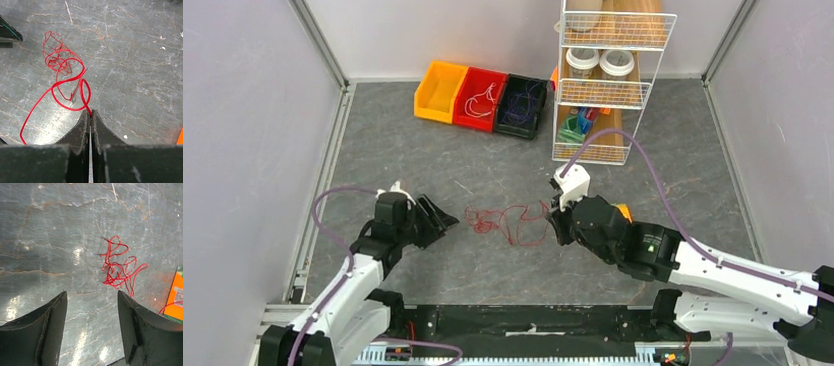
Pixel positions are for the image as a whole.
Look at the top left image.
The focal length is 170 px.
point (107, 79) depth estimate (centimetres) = 35
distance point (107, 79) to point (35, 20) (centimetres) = 23
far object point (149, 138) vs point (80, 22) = point (80, 22)
